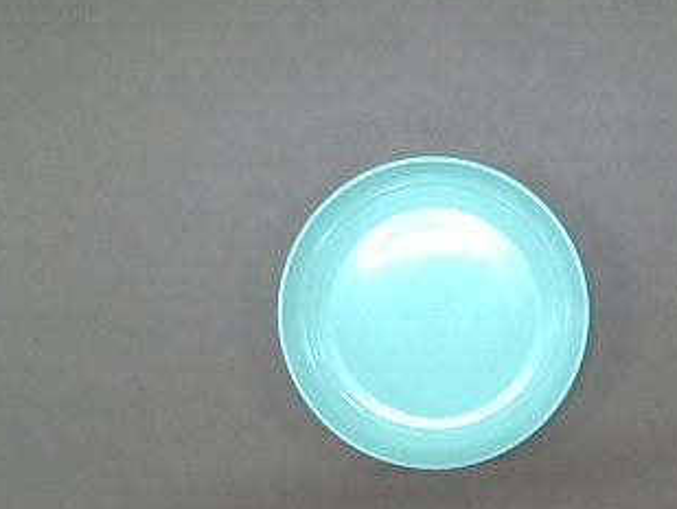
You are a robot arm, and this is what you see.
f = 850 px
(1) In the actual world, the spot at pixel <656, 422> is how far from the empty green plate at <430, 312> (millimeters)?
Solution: Approximately 167 mm.
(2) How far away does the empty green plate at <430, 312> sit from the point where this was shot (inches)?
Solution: Approximately 21.7 in.
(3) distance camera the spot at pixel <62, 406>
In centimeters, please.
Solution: Approximately 58.9 cm.
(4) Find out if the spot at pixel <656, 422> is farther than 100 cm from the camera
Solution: No.
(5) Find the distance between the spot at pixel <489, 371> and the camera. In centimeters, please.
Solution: Approximately 54.3 cm.
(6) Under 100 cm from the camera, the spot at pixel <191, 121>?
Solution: Yes.
